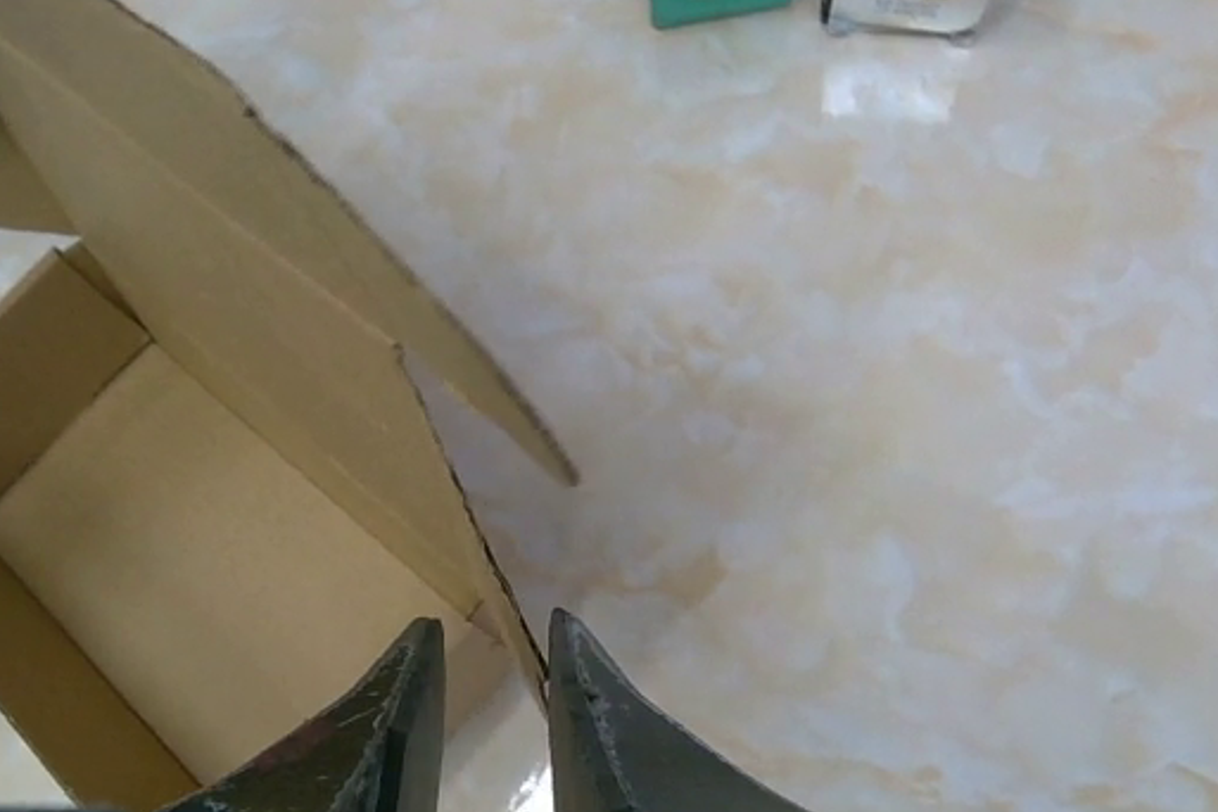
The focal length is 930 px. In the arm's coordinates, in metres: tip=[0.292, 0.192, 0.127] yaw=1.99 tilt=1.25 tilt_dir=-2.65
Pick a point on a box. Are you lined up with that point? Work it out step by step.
Box: at (169, 504)
Going straight down, the gripper lands at: (583, 737)
Error right in the image ≈ -0.135 m
Error up in the image ≈ 0.078 m
Image right, in the arm's axes = (cos(yaw), sin(yaw)) = (cos(1.99), sin(1.99)) = (-0.407, 0.913)
Image up, in the arm's axes = (-sin(yaw), cos(yaw)) = (-0.913, -0.407)
Move = error right * image right + error up * image up = -0.135 * (-0.407, 0.913) + 0.078 * (-0.913, -0.407) = (-0.016, -0.155) m
New position = tip + move = (0.292, 0.192) + (-0.016, -0.155) = (0.276, 0.037) m
Distance to move = sqrt((-0.016)^2 + (-0.155)^2) = 0.156 m
Lined up (within 0.02 m)? 0.156 >= 0.02, so no
